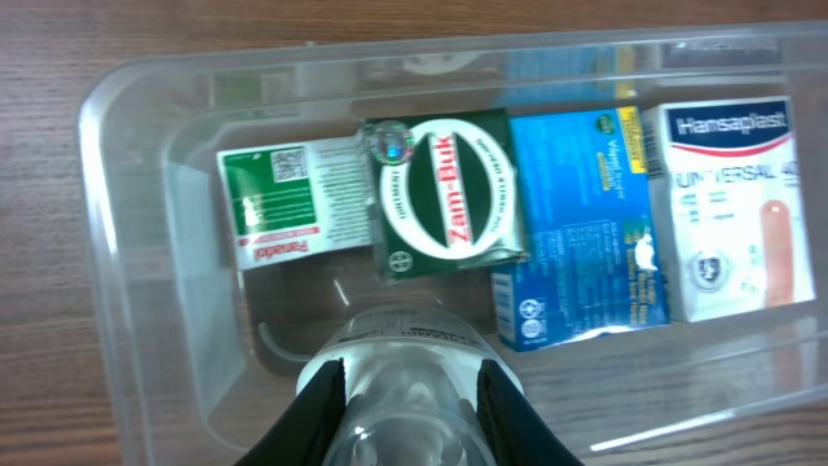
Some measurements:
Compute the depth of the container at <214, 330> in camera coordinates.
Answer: 8.1 in
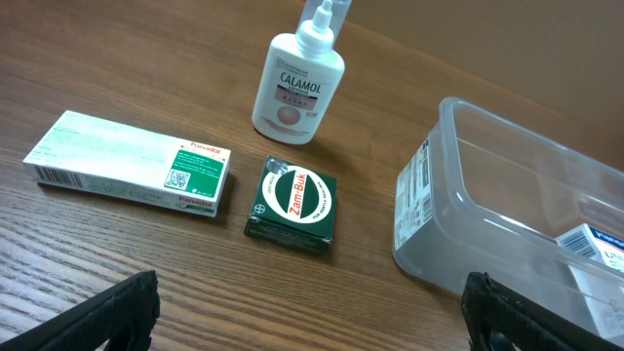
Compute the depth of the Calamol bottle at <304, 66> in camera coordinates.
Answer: 9.6 in
